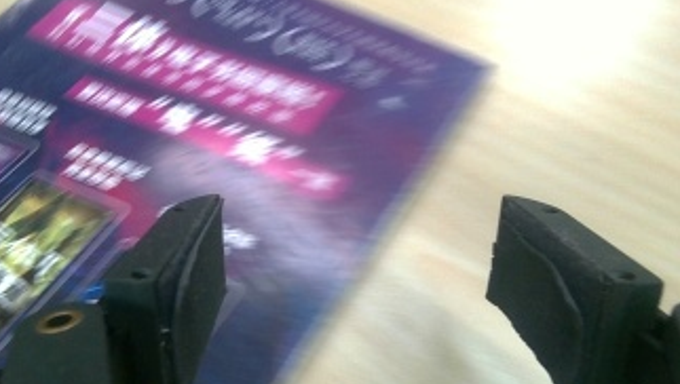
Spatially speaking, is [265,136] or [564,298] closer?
[564,298]

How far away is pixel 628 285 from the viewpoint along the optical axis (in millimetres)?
67

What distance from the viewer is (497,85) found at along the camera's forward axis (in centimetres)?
18.2

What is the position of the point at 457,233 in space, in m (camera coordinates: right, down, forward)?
(0.038, 0.013, 0.151)

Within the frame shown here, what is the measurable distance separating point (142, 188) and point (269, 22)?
0.088 meters

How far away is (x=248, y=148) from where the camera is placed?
6.31 inches

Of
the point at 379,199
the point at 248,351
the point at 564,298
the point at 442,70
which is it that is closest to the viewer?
the point at 564,298

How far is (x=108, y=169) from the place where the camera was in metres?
0.157

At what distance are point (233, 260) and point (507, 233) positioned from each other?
83 mm

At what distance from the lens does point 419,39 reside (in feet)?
0.635

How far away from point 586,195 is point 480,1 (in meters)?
0.100

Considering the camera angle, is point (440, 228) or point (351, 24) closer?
point (440, 228)

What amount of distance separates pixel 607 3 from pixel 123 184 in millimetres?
210

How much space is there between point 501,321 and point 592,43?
0.125 metres

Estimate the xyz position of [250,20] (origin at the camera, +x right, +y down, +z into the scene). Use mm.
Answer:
(-38, -72, 191)

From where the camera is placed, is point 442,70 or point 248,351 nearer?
point 248,351

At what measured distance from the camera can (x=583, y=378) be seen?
0.235 feet

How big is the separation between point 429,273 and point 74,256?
0.369 ft

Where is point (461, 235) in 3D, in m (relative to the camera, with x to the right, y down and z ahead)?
(0.039, 0.014, 0.151)

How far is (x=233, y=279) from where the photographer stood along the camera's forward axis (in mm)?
138

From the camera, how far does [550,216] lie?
8.7 centimetres

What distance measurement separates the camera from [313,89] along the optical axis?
0.568 feet

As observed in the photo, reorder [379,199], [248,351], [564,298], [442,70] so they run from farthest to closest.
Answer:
[442,70]
[379,199]
[248,351]
[564,298]
